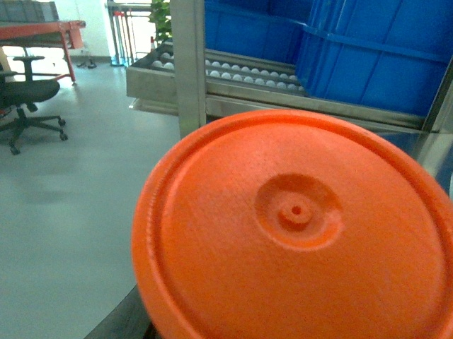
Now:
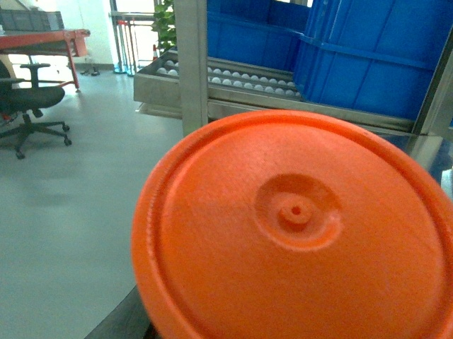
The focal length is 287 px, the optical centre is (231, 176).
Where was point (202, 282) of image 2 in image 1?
moved
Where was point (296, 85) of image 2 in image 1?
[299, 78]
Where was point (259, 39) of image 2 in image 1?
[260, 30]
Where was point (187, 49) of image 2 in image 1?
[183, 41]
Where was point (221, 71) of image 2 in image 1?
[220, 64]
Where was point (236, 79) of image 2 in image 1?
[235, 72]
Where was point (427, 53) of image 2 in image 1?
[440, 44]
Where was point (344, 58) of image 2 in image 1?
[351, 51]
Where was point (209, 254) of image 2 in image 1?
moved
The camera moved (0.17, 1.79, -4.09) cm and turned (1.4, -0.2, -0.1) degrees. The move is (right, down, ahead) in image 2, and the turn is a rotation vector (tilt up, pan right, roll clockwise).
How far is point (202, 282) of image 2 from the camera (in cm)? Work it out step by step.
Match in image 1: it moved, so can't triangulate
Depth: about 6.6 cm
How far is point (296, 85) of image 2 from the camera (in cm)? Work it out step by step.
Match in image 1: (299, 78)
Lens distortion: small
With the camera's turn undone = (299, 78) rotated by (-1.4, 0.2, 0.1) degrees = (300, 86)
Shift in x = 300 - 296 = 4 px, too small to triangulate
Depth: about 98.7 cm
